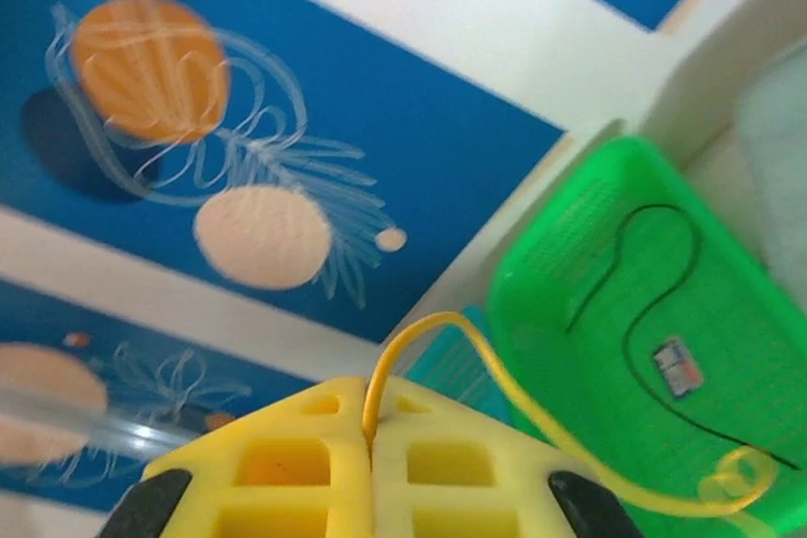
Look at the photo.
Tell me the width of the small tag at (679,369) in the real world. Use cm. roughly 3 centimeters
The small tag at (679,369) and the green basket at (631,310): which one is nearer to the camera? the small tag
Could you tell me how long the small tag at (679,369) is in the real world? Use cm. roughly 5 centimeters
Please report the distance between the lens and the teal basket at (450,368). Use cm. roughly 75 centimeters
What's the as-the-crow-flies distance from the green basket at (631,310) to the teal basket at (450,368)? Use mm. roughly 246 millimeters
